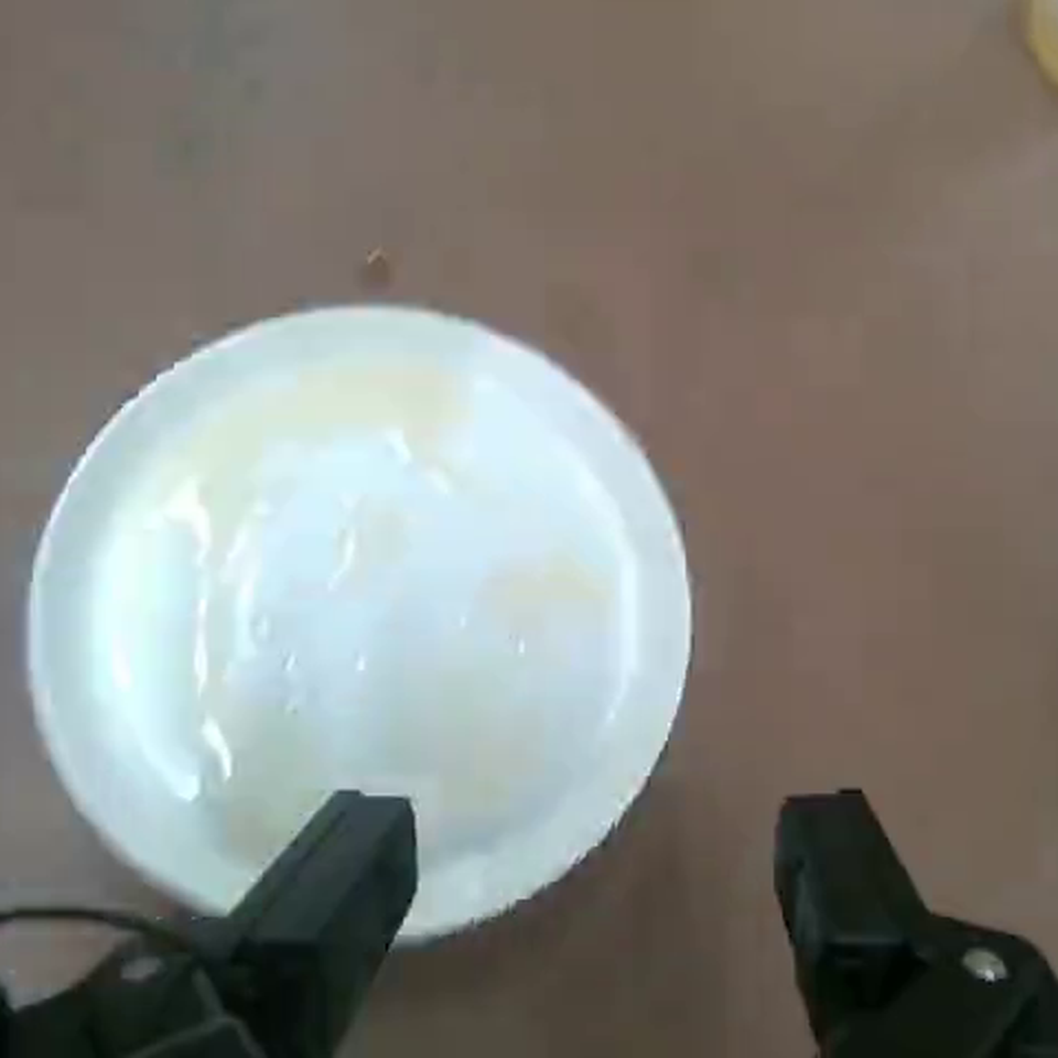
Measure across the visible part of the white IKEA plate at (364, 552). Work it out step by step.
Physical size ≈ 18.2 cm
Edges: (33, 571), (686, 662)
Size in the image = √((686 - 33)² + (662 - 571)²) = 659 px
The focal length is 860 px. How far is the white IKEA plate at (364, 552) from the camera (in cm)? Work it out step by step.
Distance from the camera = focal length · physical size / size in the image = 860 · 18.2 / 659 = 23.8 cm
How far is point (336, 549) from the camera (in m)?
0.256
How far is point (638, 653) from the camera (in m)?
0.280
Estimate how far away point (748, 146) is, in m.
0.358
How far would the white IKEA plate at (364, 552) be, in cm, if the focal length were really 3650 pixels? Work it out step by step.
Distance from the camera = focal length · physical size / size in the image = 3650 · 18.2 / 659 = 100.8 cm
